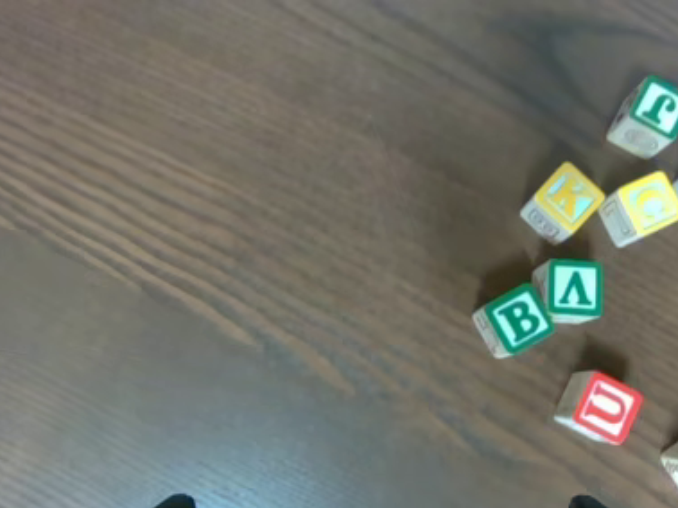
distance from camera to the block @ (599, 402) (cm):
31
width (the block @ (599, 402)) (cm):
4
